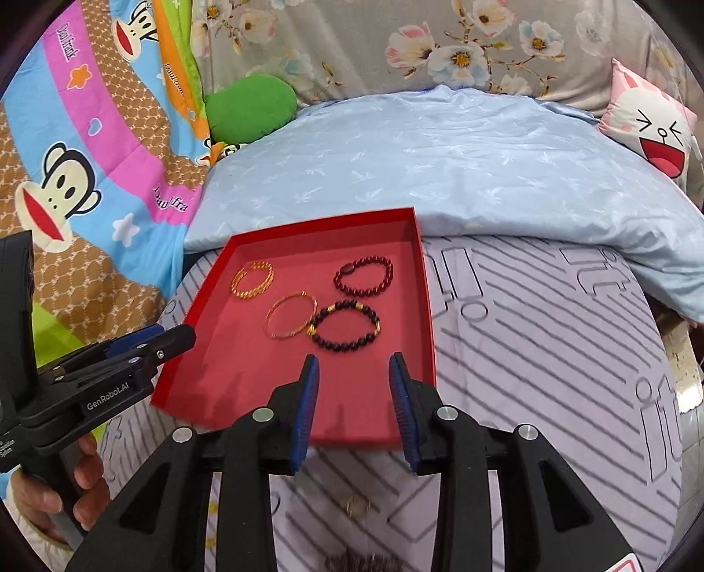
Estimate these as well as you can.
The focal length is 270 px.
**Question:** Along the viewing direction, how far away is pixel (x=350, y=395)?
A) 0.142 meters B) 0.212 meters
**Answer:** B

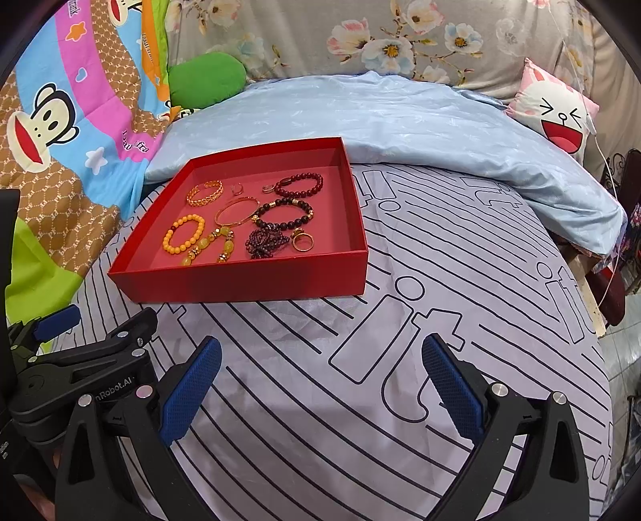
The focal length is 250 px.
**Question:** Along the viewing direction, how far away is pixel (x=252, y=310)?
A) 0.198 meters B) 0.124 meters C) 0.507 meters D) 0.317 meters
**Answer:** A

